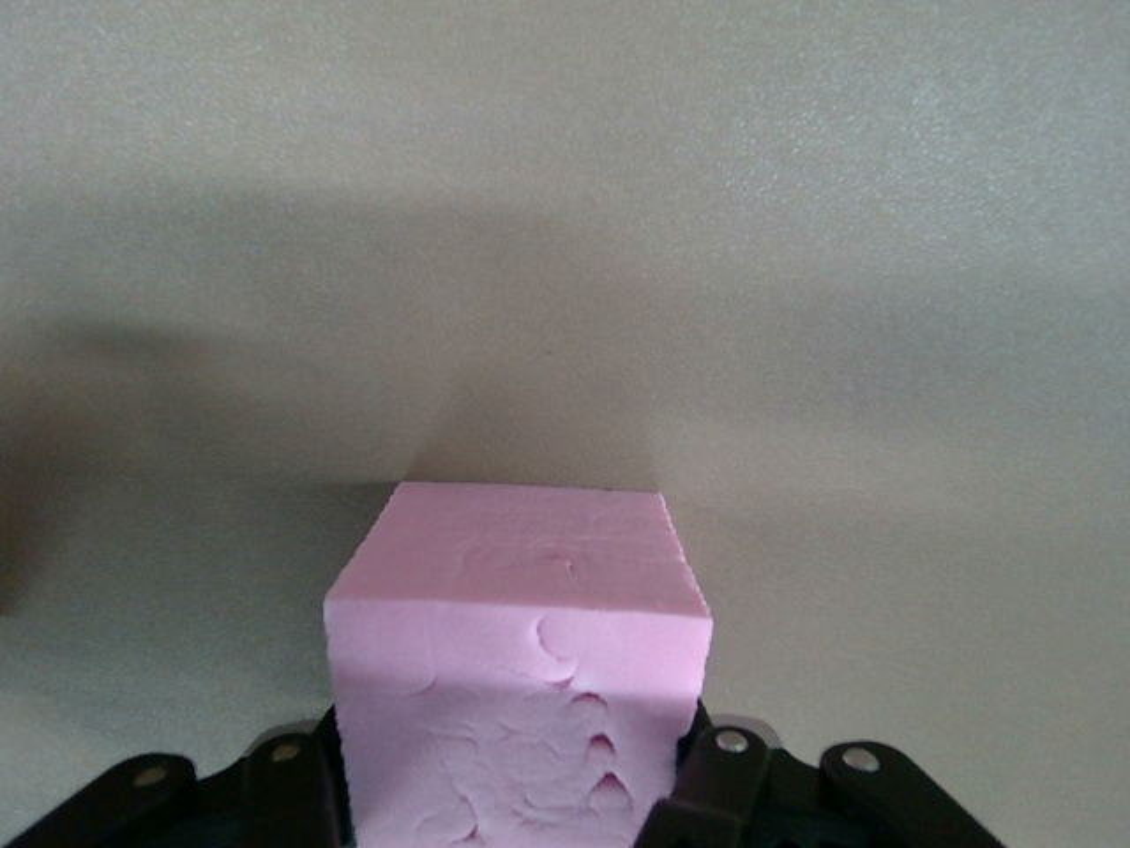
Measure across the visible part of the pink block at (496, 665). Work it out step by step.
Actual size ≈ 6.0 cm
Opposite edges: (331, 665), (703, 665)
Size in the image = 703 - 331 = 372 px
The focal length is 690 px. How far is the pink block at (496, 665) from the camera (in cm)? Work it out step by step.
Distance = focal length * actual size / size in the image = 690 * 6.0 / 372 = 11.1 cm
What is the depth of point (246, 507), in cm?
16.8
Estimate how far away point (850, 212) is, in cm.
14.5
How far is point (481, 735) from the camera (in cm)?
11.2
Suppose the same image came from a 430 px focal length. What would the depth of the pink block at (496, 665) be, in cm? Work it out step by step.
Distance = focal length * actual size / size in the image = 430 * 6.0 / 372 = 6.9 cm
